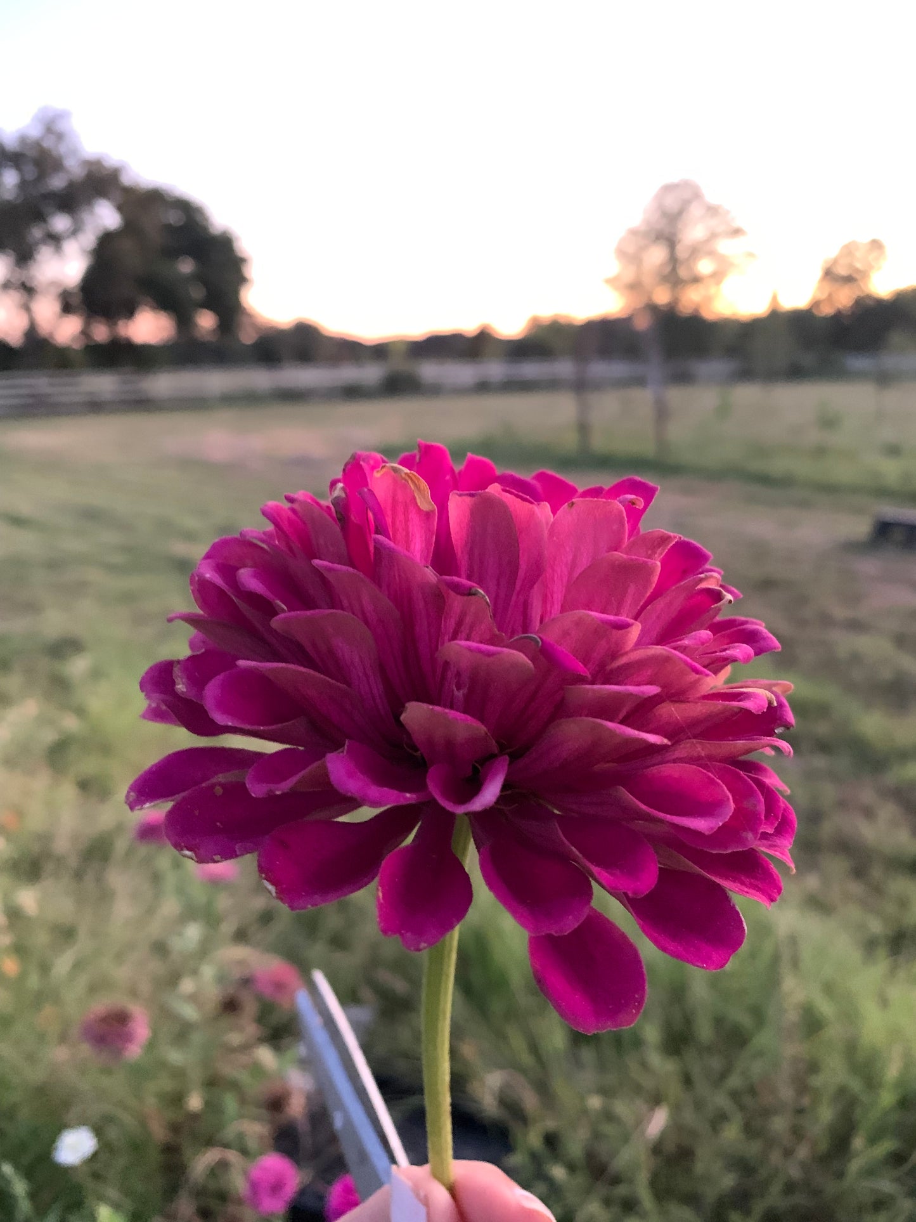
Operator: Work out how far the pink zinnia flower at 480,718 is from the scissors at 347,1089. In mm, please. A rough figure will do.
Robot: 92 mm.
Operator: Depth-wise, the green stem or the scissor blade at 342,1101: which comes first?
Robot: The green stem.
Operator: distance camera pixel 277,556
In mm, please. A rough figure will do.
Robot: 191 mm.
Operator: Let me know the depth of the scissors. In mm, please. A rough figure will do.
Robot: 233 mm.
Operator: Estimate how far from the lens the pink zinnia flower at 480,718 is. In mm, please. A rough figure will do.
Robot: 181 mm.
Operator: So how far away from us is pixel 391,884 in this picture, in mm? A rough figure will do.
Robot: 171 mm.
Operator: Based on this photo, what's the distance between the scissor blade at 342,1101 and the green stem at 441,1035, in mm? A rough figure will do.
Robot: 54 mm.
